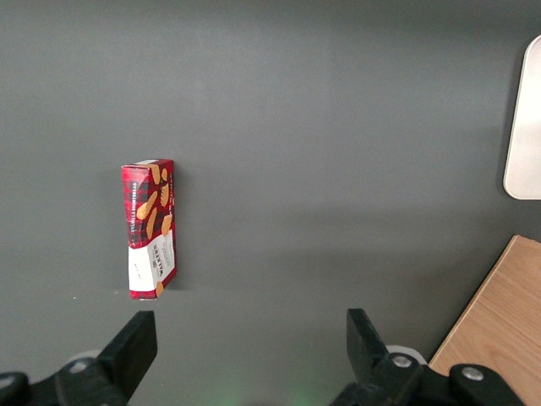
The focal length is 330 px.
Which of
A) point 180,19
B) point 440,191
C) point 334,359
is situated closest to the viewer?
point 180,19

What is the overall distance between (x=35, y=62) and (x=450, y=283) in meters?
0.782

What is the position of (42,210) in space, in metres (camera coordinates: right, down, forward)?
(-0.386, 0.005, 0.546)

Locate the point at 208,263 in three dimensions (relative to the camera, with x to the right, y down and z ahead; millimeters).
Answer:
(-114, 99, 579)

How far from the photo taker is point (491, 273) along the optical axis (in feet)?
1.896

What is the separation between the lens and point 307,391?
0.650 meters

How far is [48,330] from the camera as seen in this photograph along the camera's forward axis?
602mm

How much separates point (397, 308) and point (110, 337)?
1.864ft

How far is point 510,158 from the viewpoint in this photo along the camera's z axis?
0.540 metres

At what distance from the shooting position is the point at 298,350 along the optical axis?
62.7 cm

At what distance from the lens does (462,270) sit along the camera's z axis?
0.589 m

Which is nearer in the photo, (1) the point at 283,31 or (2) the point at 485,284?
(1) the point at 283,31

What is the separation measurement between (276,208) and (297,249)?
8.4cm

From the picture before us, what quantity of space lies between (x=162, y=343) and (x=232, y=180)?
370 mm

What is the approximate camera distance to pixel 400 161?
0.541 m

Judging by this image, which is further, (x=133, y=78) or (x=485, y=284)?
(x=485, y=284)

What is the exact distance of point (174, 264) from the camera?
0.568 meters

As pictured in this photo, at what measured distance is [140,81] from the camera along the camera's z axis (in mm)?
505

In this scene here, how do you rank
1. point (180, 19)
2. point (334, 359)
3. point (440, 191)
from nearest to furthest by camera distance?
point (180, 19)
point (440, 191)
point (334, 359)

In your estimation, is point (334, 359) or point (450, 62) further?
point (334, 359)

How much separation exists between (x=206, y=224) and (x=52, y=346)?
1.247ft

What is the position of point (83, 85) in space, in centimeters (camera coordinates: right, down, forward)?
(-29.4, -19.0, 50.5)

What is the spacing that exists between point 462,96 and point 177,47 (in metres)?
0.453
